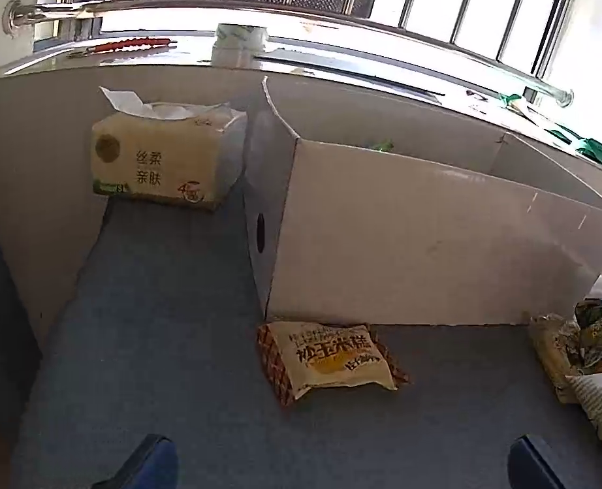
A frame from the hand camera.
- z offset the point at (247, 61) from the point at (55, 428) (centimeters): 32.2
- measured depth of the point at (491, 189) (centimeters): 22.0
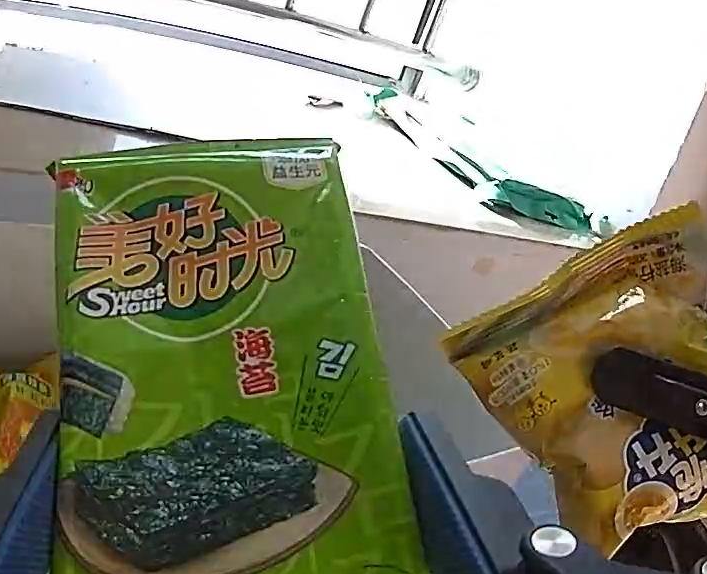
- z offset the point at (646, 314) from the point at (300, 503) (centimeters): 9.3
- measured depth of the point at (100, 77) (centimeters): 57.4
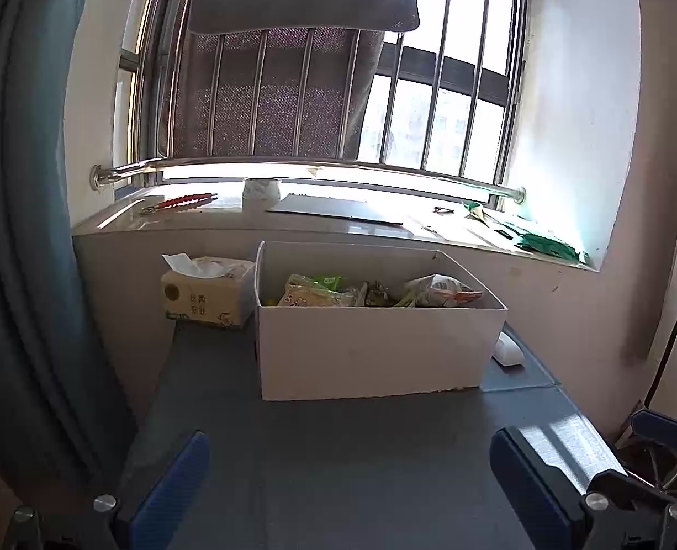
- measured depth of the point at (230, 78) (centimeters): 83.4
